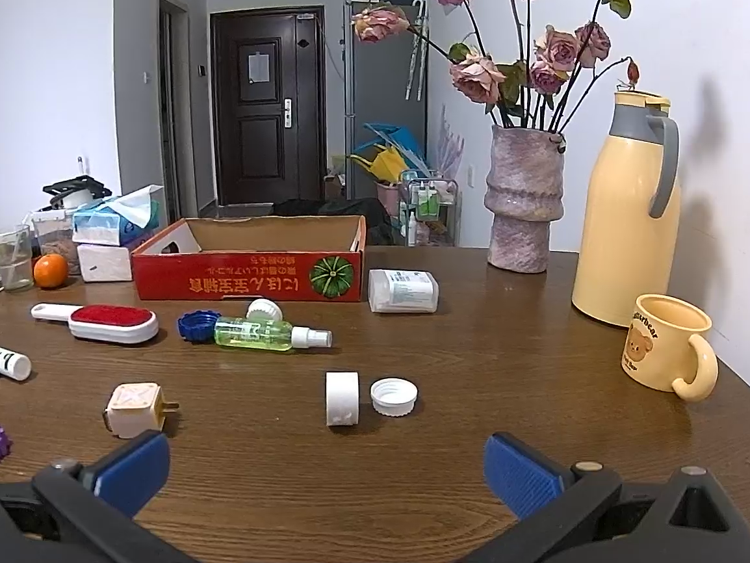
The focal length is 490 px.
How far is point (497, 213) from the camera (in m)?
0.749
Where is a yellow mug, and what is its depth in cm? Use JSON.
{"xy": [665, 353], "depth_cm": 41.0}
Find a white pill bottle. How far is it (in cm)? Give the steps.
Pixel: (403, 291)
Endpoints: (368, 291), (439, 291)
Apparent size = 439 - 368 = 71 px
Physical size: about 8.9 cm
Distance from the camera = focal length * physical size / apparent size = 490 * 8.9 / 71 = 61.4 cm
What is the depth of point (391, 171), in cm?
272.3
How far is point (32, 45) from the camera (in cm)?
235.2
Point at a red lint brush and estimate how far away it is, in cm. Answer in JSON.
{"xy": [103, 322], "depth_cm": 53.9}
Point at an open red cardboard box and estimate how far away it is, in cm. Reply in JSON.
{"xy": [249, 278], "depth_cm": 64.5}
